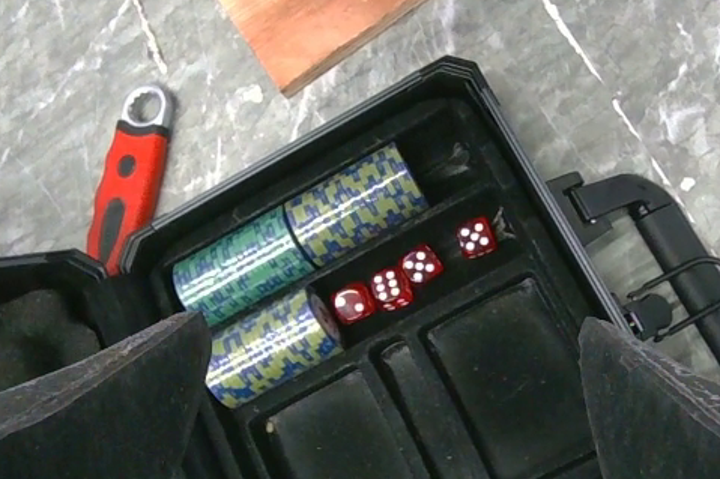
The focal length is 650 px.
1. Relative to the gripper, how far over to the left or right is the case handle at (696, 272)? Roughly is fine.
14 cm to the right.
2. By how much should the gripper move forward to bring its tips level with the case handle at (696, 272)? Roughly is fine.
Approx. 12 cm.
